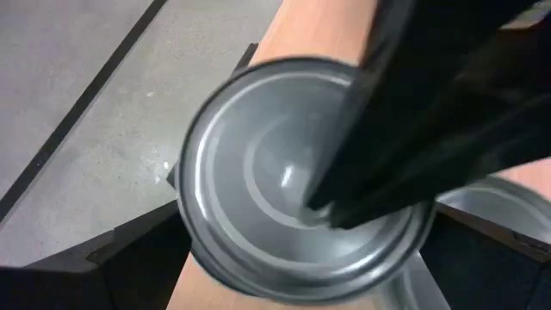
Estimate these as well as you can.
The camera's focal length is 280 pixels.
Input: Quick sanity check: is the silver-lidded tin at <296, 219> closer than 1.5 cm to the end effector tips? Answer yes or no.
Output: no
